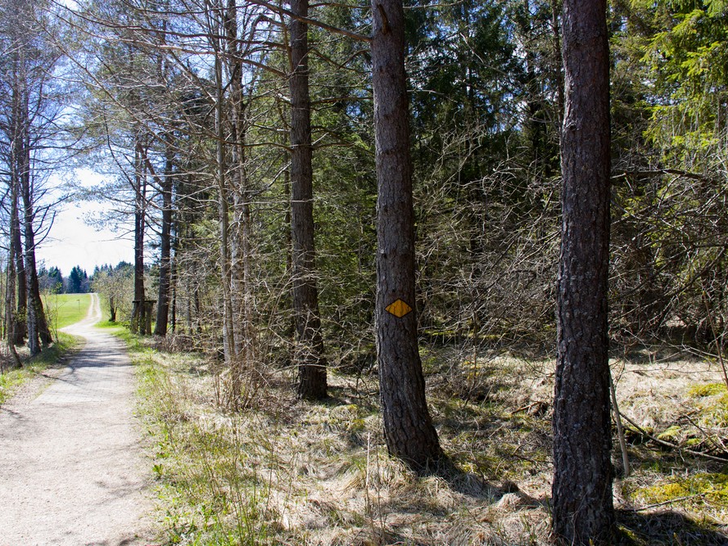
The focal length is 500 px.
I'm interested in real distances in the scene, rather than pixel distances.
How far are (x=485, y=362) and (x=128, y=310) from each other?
36443mm

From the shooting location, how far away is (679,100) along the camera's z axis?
7.32 m

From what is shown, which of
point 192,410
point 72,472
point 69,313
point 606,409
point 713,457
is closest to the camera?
point 606,409

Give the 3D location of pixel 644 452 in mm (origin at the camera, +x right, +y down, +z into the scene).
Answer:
(2927, 1875, 5261)

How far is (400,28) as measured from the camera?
18.1 ft

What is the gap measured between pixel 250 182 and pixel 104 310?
4481 cm

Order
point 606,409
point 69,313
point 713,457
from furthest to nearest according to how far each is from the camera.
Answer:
point 69,313 > point 713,457 > point 606,409

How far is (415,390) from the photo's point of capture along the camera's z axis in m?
5.20

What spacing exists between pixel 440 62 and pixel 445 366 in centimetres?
998

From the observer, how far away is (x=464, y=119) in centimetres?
1160

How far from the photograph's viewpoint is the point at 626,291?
16.4 feet

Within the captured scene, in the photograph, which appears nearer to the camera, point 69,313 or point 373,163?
point 373,163

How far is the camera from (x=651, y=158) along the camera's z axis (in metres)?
6.04

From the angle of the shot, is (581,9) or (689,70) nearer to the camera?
(581,9)

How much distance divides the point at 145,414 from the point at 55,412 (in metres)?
1.83

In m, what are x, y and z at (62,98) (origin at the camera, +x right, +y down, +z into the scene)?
(-8.96, -5.18, 14.92)

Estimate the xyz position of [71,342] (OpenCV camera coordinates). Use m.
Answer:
(-12.75, 3.04, 21.89)

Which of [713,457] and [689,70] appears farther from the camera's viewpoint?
[689,70]

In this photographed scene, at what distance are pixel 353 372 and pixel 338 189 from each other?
4.06 metres

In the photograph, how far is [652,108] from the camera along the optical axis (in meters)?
7.40

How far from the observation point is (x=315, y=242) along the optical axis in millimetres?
10732

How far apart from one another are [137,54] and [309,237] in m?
4.56

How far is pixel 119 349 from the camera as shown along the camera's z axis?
64.6ft
